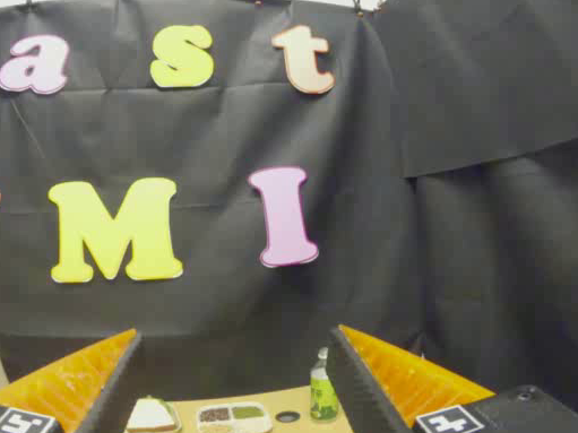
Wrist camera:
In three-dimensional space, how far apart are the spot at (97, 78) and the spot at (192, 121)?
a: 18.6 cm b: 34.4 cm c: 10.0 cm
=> b
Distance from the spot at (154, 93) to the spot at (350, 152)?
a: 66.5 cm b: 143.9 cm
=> a
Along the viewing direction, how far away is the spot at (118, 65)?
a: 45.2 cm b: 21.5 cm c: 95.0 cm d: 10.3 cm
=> c
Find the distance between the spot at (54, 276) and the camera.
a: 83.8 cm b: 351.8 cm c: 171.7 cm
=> a
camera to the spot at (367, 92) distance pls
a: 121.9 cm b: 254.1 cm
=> a
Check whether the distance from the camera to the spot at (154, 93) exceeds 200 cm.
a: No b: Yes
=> a
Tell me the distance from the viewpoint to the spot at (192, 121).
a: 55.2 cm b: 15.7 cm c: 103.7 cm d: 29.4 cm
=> c
